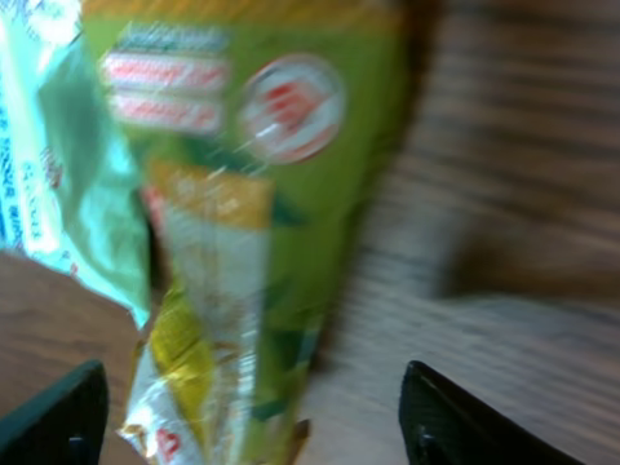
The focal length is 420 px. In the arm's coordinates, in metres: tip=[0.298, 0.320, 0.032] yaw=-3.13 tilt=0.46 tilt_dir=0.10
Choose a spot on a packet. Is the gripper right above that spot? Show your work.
Packet: pixel (44, 172)
Where the gripper would land: (251, 384)
Error right in the image ≈ -0.068 m
Error up in the image ≈ 0.037 m
Image right, in the arm's axes = (cos(yaw), sin(yaw)) = (cos(-3.13), sin(-3.13)) = (-1.000, -0.012)
Image up, in the arm's axes = (-sin(yaw), cos(yaw)) = (0.012, -1.000)
Move = error right * image right + error up * image up = -0.068 * (-1.000, -0.012) + 0.037 * (0.012, -1.000) = (0.068, -0.036) m
New position = tip + move = (0.298, 0.320) + (0.068, -0.036) = (0.366, 0.284) m
Distance to move = sqrt(0.068^2 + (-0.036)^2) = 0.077 m
Lined up (within 0.02 m)? 0.077 >= 0.02, so no
